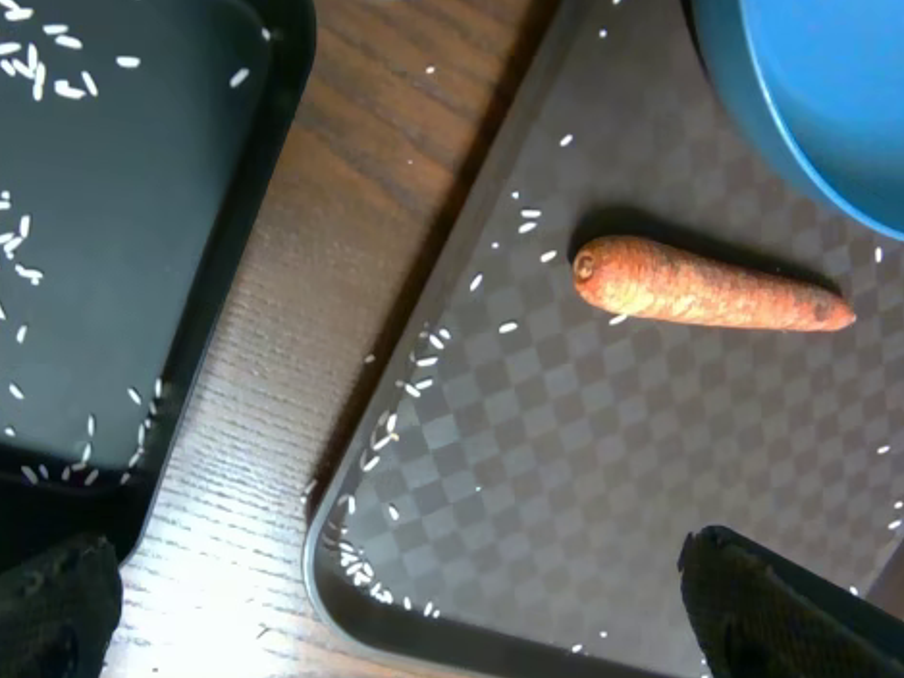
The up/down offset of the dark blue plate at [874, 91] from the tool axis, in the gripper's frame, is 5 centimetres up.
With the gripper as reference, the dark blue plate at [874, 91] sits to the right.
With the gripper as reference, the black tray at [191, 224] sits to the left.
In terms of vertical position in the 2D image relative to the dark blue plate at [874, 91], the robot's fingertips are further down.
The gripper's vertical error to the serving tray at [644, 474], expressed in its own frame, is 9 centimetres down.
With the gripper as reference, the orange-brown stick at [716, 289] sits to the right.
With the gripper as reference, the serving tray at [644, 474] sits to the right.
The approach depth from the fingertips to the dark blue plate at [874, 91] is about 18 centimetres.
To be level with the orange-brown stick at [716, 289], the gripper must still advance 13 centimetres.
